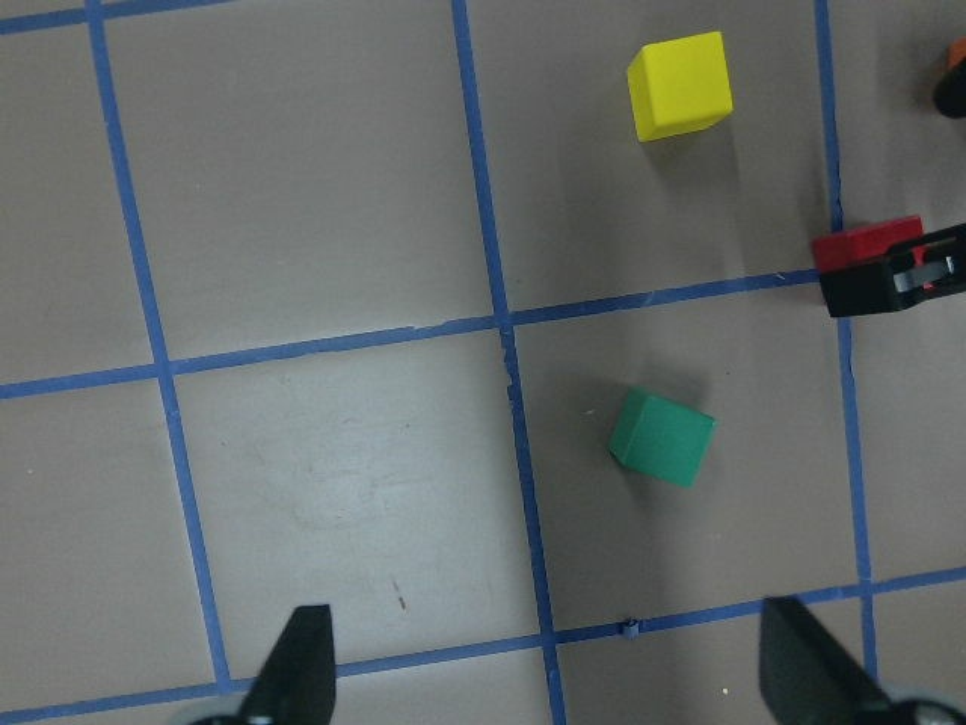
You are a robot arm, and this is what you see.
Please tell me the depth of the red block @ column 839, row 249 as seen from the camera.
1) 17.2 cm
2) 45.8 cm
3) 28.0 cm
2)
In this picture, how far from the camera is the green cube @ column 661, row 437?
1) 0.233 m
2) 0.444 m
2)
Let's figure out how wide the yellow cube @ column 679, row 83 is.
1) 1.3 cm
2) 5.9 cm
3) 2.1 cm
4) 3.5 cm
2)
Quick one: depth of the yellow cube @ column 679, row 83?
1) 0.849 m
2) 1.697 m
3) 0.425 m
3)
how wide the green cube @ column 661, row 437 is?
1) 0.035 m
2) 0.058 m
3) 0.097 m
2)
